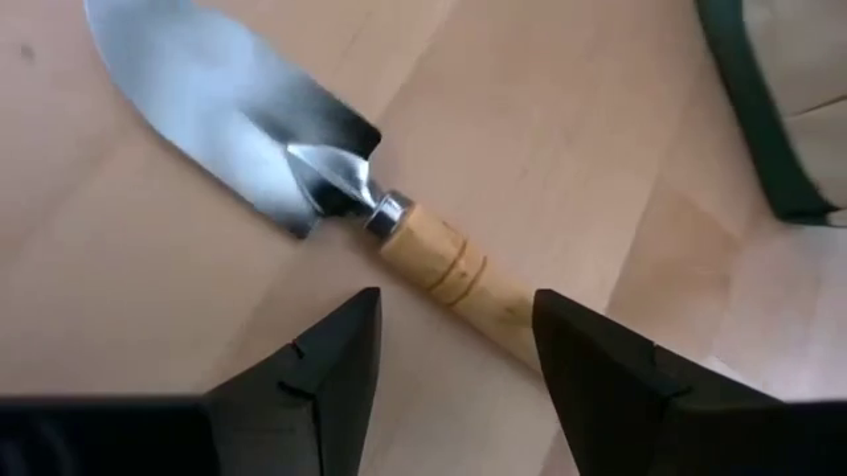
Q: For the fingers to point straight at the bag at (766, 107), how much horizontal and vertical travel is needed?
(a) 5 inches to the right / 2 inches up (b) 5 inches to the right / 2 inches down (c) 5 inches to the left / 2 inches down (d) 5 inches to the left / 2 inches up
A: a
Q: Does the robot need to move its hand up or down, as its camera sees things, to point at the trowel at (318, 167)?
(a) down (b) up
A: b
Q: Checking alignment with the trowel at (318, 167): does the arm go left or right?
(a) left (b) right
A: a
